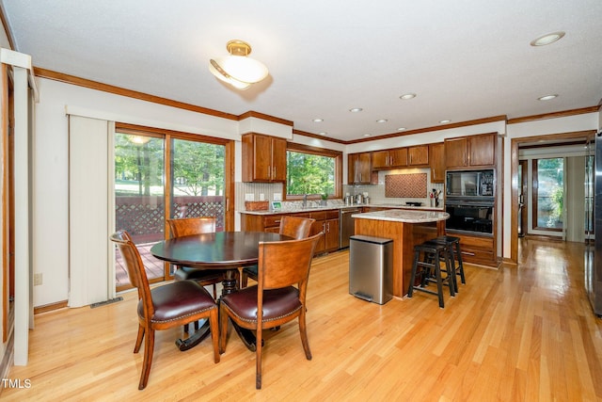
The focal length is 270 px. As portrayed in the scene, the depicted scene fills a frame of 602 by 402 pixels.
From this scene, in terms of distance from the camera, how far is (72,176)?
9.16ft

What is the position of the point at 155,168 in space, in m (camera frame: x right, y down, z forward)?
(-1.92, -0.42, 3.54)

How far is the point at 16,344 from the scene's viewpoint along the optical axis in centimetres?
185

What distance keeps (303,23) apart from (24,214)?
95.7 inches

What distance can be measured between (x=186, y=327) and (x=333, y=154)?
187 inches

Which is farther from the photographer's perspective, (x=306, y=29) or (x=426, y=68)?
(x=426, y=68)

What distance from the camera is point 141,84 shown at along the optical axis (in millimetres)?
3012

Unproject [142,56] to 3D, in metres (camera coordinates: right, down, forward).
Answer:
(-1.42, -1.29, 2.39)

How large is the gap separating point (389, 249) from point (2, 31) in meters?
3.71

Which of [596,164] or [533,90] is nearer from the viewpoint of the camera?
[596,164]

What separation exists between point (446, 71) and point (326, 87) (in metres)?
1.23

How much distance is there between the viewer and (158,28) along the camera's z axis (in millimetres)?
1984

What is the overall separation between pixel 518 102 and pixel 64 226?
568 cm

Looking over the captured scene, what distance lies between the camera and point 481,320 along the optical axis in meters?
2.53

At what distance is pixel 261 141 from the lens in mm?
4230

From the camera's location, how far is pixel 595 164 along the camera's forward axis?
2598 mm

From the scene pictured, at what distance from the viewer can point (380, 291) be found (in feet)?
9.53

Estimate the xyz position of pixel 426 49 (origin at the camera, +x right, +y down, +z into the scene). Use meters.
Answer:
(1.06, -1.28, 2.25)

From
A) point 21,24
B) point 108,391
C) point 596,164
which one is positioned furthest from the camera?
point 596,164

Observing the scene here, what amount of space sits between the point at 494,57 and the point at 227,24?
2308 mm

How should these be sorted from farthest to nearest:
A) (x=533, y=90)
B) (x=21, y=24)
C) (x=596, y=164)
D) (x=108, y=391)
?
(x=533, y=90) > (x=596, y=164) > (x=21, y=24) > (x=108, y=391)

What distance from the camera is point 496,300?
9.80 ft

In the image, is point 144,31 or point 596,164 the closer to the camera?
point 144,31
